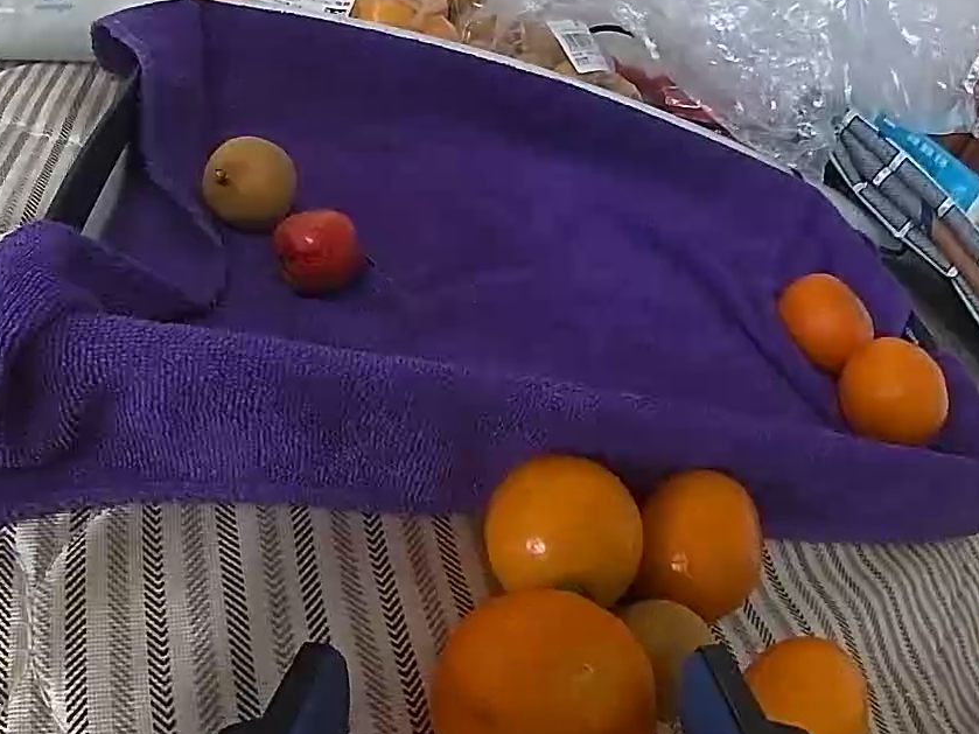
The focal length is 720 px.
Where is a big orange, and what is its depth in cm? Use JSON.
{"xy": [542, 699], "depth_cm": 11.2}
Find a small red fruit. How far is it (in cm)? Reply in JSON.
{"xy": [315, 246], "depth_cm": 17.3}
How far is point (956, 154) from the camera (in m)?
0.601
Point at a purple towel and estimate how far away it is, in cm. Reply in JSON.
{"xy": [581, 267], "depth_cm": 24.6}
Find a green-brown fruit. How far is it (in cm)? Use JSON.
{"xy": [250, 179], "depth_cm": 17.5}
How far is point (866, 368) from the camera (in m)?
0.236
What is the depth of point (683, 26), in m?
0.365
